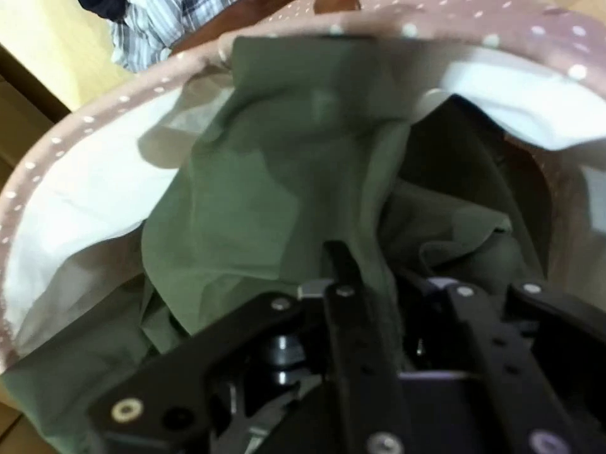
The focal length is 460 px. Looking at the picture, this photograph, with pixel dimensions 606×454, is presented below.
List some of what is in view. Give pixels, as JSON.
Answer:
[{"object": "dark green cloth", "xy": [244, 188]}]

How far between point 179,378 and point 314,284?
0.053m

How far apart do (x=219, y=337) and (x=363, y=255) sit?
0.190 feet

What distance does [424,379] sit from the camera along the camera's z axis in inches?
3.79

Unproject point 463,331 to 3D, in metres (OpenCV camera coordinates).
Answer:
(0.035, 0.023, 0.104)

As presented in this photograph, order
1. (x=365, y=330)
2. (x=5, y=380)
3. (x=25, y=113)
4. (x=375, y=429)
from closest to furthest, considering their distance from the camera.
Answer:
(x=375, y=429) → (x=365, y=330) → (x=5, y=380) → (x=25, y=113)

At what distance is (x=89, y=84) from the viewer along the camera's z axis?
2.160 feet

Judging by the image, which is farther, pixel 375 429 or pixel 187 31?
pixel 187 31

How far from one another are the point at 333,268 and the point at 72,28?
2.134ft

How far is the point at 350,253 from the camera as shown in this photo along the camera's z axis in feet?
0.501

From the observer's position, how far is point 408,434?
7.2 cm

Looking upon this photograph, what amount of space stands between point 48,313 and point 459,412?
0.316 metres

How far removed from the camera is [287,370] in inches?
4.80

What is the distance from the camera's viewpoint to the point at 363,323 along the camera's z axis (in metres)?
0.106

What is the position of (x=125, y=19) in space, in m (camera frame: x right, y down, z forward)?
(-0.221, -0.258, 0.563)

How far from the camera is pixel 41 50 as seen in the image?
0.645 m

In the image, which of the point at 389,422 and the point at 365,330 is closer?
the point at 389,422

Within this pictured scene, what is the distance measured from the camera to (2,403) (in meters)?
1.075
